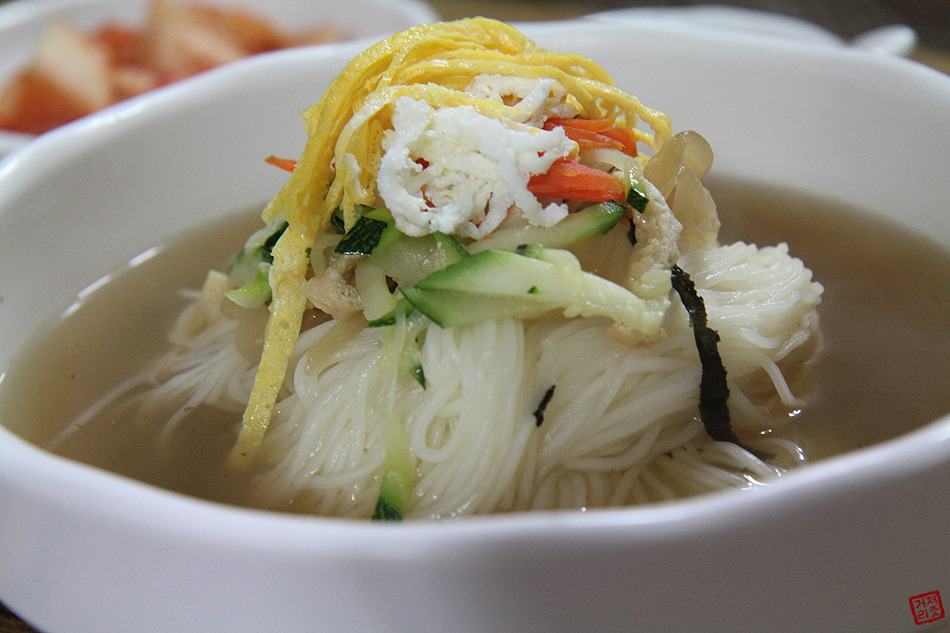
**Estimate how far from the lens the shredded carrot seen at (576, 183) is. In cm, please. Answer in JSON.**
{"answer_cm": 21.1}

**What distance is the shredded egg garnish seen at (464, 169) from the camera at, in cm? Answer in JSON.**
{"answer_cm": 21.0}

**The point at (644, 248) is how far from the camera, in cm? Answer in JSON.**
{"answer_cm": 21.5}

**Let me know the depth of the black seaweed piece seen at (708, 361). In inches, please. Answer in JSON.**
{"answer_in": 8.5}

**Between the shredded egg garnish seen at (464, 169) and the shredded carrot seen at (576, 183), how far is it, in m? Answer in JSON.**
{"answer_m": 0.019}

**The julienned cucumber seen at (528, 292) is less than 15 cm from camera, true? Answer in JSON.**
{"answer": false}

